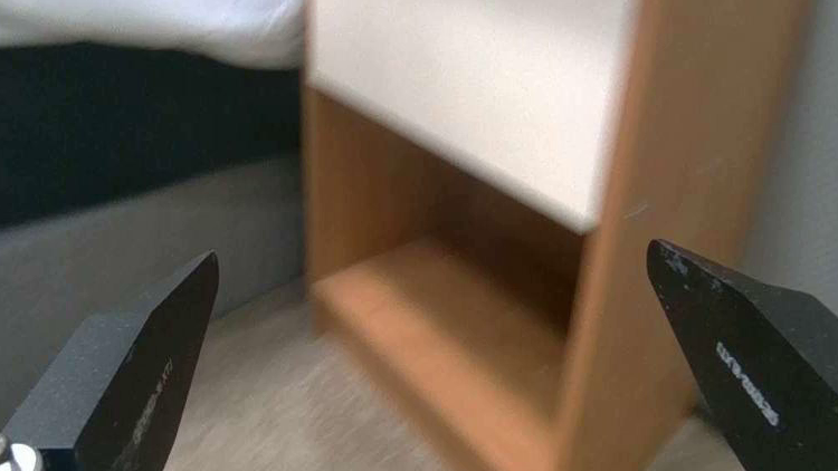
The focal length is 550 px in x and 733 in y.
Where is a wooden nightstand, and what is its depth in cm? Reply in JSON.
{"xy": [522, 223], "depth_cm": 83.0}
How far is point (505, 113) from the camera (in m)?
0.450
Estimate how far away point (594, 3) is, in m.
0.361
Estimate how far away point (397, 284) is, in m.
0.731
